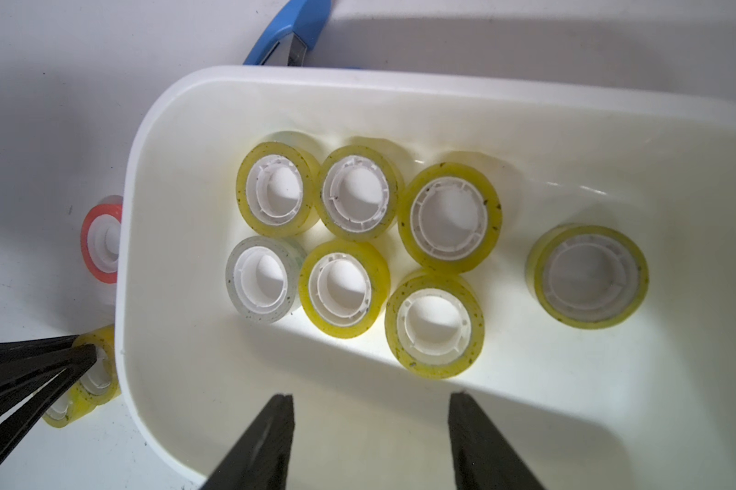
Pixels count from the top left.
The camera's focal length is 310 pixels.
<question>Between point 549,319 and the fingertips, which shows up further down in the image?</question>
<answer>the fingertips</answer>
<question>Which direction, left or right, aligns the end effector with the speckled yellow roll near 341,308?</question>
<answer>left</answer>
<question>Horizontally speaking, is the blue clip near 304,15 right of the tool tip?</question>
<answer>no</answer>
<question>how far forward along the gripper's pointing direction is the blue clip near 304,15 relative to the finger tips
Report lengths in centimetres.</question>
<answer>approximately 12.9 centimetres</answer>
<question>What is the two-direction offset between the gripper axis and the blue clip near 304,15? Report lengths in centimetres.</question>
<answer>3.4 centimetres left and 11.1 centimetres up</answer>
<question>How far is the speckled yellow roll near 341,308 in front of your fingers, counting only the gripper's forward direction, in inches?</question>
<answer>approximately 3.0 inches</answer>
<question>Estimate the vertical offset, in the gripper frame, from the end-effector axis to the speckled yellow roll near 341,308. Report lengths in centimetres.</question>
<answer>2.6 centimetres down</answer>
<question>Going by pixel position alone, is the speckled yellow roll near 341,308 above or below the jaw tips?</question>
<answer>above</answer>
